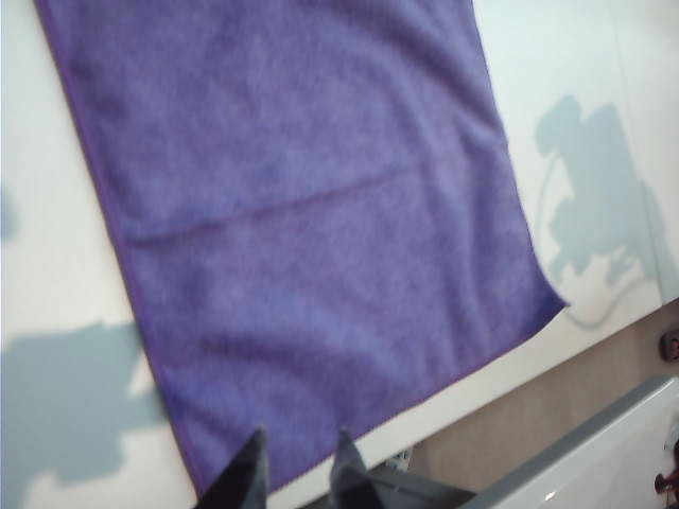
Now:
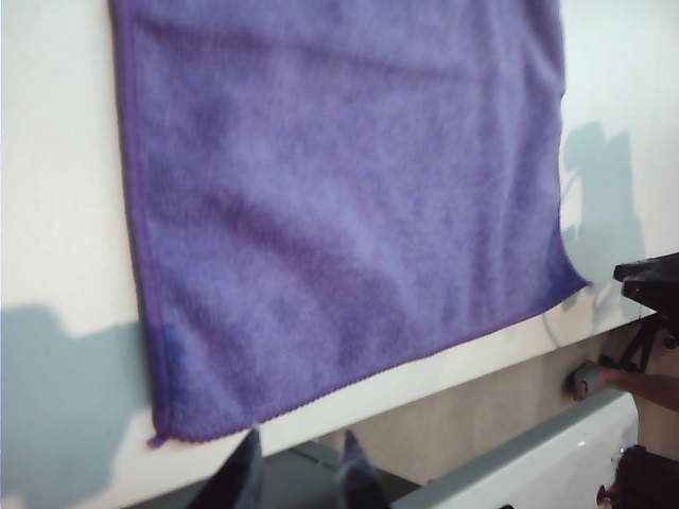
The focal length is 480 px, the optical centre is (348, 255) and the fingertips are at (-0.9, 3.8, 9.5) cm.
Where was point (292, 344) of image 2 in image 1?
[293, 424]
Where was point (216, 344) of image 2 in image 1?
[231, 439]
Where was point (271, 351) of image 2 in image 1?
[276, 434]
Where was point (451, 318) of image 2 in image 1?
[435, 367]
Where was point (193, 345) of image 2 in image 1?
[214, 445]
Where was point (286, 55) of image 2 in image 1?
[239, 224]
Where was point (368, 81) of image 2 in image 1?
[312, 210]
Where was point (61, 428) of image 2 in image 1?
out of view
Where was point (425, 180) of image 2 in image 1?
[383, 264]
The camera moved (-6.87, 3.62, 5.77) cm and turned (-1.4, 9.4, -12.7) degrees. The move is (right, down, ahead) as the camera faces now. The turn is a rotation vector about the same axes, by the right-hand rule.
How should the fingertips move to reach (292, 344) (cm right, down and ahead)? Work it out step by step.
Same point in image 1: (293, 424)
Lens distortion: small
Corrected for the turn = (293, 424) rotated by (1.4, -9.4, 12.7) degrees = (176, 392)
Parallax in x = 176 - 292 = -116 px
Pixels from centre = 176 - 348 = -172 px
Depth = (focal length × move right - pixels from centre × move ahead) / parallax = (480 × (-6.87) - (-172) × 5.77) / (-116) = (-3297.6 - (-992.44)) / (-116) = -2305.16 / (-116) = 19.9 cm
Right of the camera = (x - centre x) × depth / focal length = (292 - 348) × 19.9 / 480 = -2.3 cm
Down from the camera = (y - centre y) × depth / focal length = (344 - 255) × 19.9 / 480 = 3.7 cm
Offset = (right, down, depth) - fingertips = (-2.3, 3.7, 19.9) - (-0.9, 3.8, 9.5) = (-1.4, -0.1, 10.4) cm
If I closed now, would that point be between the fingertips? no
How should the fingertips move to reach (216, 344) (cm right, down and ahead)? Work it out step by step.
Same point in image 1: (231, 439)
Lens distortion: small
Corrected for the turn = (231, 439) rotated by (1.4, -9.4, 12.7) degrees = (106, 396)
Parallax in x = 106 - 216 = -110 px
Pixels from centre = 106 - 348 = -242 px
Depth = (focal length × move right - pixels from centre × move ahead) / parallax = (480 × (-6.87) - (-242) × 5.77) / (-110) = (-3297.6 - (-1396.34)) / (-110) = -1901.26 / (-110) = 17.3 cm
Right of the camera = (x - centre x) × depth / focal length = (216 - 348) × 17.3 / 480 = -4.8 cm
Down from the camera = (y - centre y) × depth / focal length = (344 - 255) × 17.3 / 480 = 3.2 cm
Offset = (right, down, depth) - fingertips = (-4.8, 3.2, 17.3) - (-0.9, 3.8, 9.5) = (-3.9, -0.6, 7.8) cm
If I closed now, would that point be between the fingertips? no
